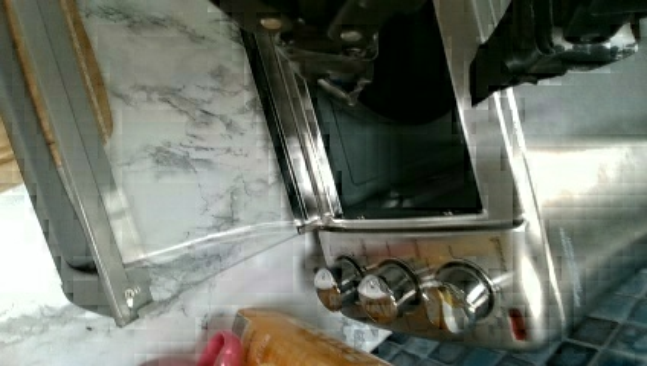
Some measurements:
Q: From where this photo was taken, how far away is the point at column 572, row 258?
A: Around 28.6 centimeters.
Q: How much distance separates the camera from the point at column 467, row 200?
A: I'd estimate 31.8 centimeters.
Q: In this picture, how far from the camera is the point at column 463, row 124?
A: Maybe 27.2 centimeters.
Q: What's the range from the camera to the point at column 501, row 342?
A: It's about 29.2 centimeters away.
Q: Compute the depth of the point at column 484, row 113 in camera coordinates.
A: Roughly 26.5 centimeters.
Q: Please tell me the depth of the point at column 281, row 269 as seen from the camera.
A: The point at column 281, row 269 sits about 41.2 centimeters away.
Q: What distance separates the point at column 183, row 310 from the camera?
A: Around 36.7 centimeters.
